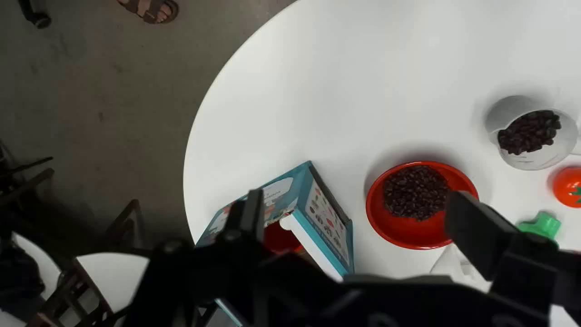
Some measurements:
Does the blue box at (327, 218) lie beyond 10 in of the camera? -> yes
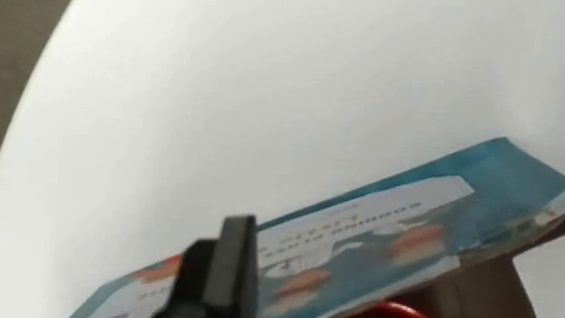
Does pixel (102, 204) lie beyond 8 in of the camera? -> yes
